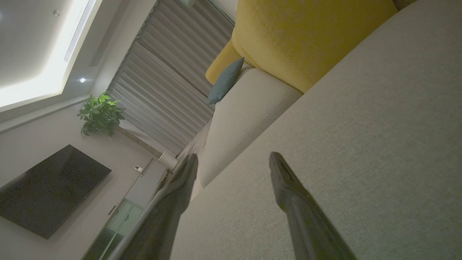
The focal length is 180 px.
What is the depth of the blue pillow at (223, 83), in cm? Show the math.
Real size ≈ 54.2 cm
Edges: (210, 104), (241, 58)
Size in pixels = √((241 - 210)² + (104 - 58)²) = 55 px
Depth = focal length · real size / size in pixels = 180 · 54.2 / 55 = 177.4 cm
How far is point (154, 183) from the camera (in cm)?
293.0
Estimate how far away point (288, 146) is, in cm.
32.6
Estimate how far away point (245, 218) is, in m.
0.293
